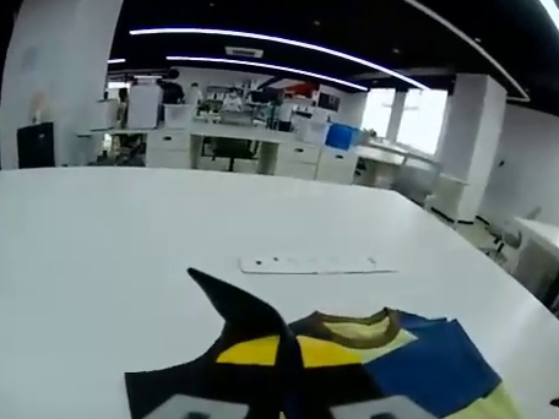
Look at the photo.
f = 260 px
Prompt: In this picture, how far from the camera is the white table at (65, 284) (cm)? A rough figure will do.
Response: around 28 centimeters

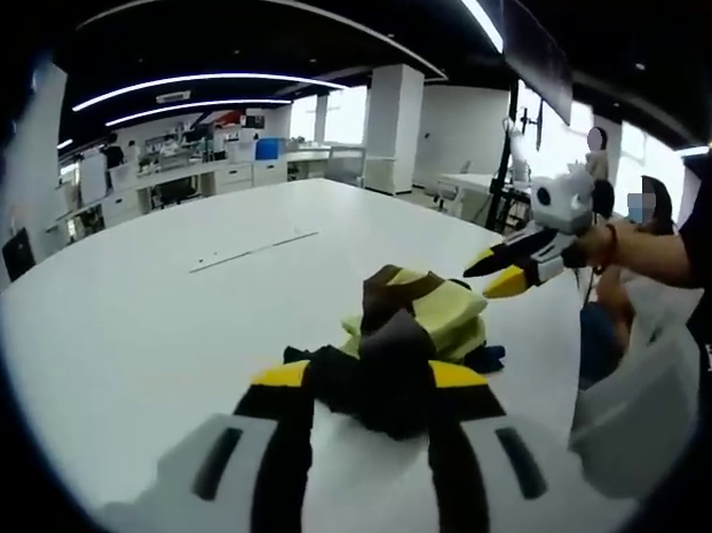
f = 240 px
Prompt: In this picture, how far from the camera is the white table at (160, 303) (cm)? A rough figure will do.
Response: around 28 centimeters

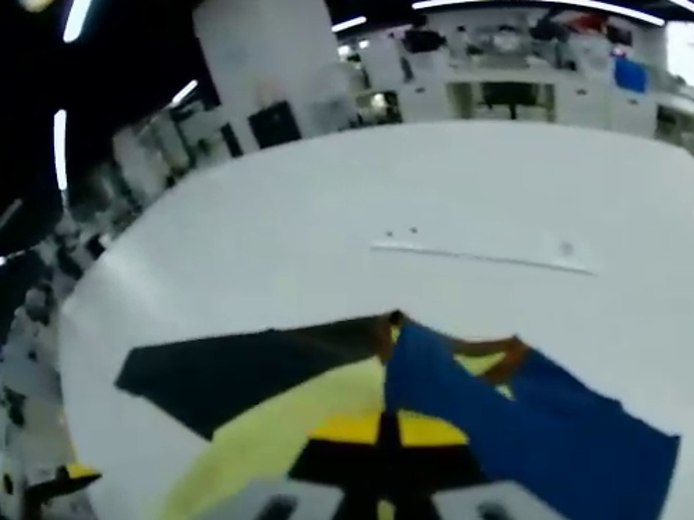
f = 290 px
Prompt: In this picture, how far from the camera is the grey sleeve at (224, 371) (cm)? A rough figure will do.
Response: around 30 centimeters

